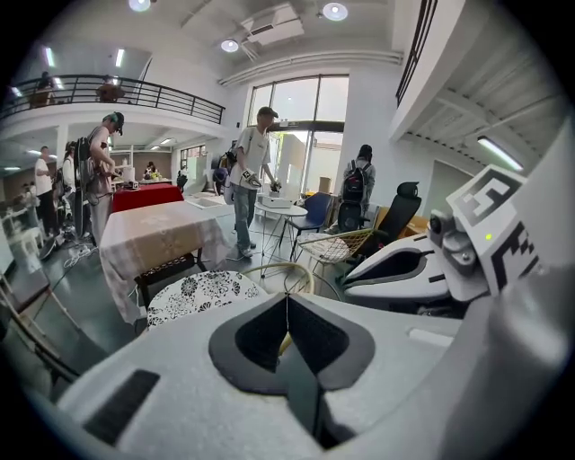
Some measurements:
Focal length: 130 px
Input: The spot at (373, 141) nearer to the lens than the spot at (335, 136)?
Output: Yep.
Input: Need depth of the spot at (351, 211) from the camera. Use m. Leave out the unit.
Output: 1.60
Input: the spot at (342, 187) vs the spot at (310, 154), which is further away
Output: spot at (310, 154)
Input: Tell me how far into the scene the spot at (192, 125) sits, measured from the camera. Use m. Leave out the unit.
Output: 3.14
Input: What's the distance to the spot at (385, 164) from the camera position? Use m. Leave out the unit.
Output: 2.73
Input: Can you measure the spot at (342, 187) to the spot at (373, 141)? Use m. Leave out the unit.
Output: 2.38
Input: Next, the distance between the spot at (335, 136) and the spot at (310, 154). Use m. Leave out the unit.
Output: 0.90
